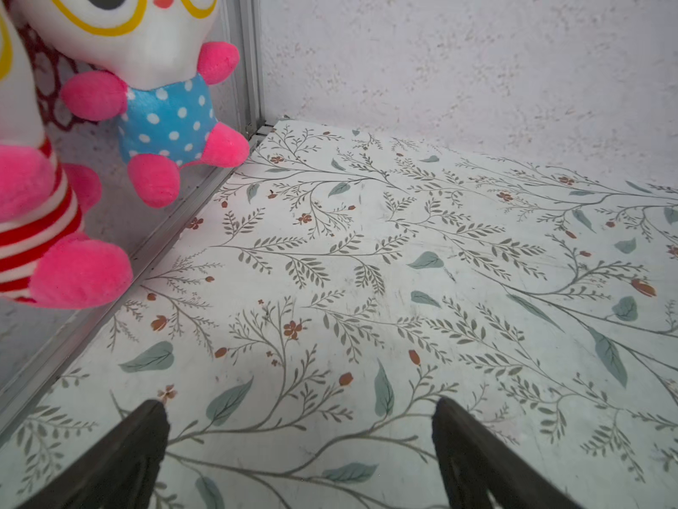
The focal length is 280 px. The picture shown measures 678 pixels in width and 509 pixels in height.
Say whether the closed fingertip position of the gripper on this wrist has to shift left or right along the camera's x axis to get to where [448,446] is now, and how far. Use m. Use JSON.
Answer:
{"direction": "right", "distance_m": 0.043}

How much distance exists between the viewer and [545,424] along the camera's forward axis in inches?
6.86

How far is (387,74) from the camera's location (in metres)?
0.372

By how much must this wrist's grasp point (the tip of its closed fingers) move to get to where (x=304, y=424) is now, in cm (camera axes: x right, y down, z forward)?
(-0.9, 3.9, 6.2)

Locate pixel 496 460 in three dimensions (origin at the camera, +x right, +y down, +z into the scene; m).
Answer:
(0.034, 0.042, 0.067)

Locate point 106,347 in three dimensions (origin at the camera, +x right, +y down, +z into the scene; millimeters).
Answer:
(-152, 57, 169)

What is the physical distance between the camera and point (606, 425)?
7.01 inches

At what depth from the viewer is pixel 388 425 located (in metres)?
0.163

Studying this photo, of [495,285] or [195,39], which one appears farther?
[495,285]

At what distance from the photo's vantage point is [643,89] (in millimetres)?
338

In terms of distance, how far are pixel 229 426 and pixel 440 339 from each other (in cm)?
14.1

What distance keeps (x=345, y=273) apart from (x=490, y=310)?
0.349ft

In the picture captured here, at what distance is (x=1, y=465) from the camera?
0.412 feet

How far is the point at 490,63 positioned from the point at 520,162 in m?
0.111

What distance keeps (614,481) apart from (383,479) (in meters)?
0.116

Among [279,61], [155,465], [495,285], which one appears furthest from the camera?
[279,61]

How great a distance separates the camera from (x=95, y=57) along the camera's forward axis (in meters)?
0.147

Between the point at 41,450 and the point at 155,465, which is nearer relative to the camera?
the point at 155,465

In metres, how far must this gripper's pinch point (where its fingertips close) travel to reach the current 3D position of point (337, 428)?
0.076

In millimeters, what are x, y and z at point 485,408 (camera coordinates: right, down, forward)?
(83, 83, 175)

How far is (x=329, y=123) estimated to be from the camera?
1.353 feet

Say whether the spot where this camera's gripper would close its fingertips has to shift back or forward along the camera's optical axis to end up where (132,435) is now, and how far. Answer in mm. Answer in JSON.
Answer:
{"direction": "back", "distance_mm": 23}

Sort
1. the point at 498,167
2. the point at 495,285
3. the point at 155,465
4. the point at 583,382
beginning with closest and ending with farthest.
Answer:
the point at 155,465 → the point at 583,382 → the point at 495,285 → the point at 498,167

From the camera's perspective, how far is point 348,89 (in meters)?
0.390

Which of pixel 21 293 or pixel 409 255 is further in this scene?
pixel 409 255

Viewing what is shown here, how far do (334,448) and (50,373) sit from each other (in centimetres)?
17.7

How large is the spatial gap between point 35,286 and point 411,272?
23.1 centimetres
